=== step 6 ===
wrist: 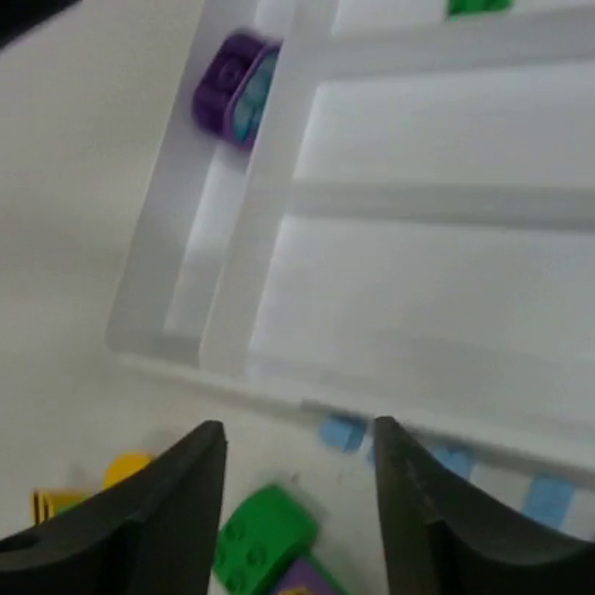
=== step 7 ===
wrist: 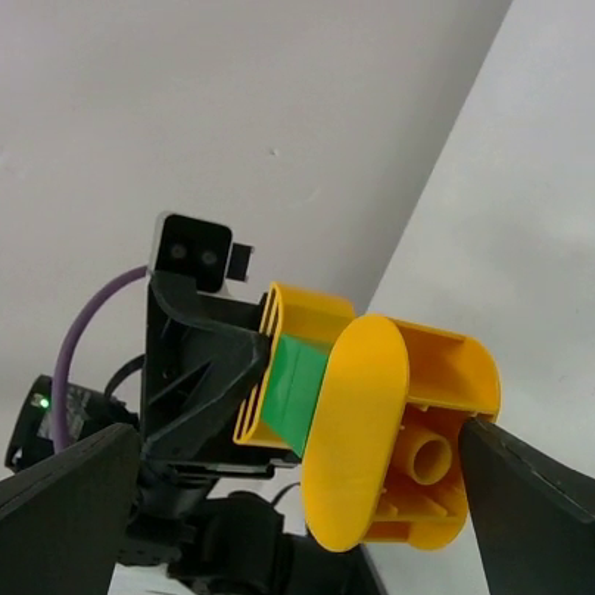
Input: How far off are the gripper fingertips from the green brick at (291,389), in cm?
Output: ~4.2cm
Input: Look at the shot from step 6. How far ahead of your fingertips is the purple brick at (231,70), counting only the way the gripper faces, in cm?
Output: ~23.4cm
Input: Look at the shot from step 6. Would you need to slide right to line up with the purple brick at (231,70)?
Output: No
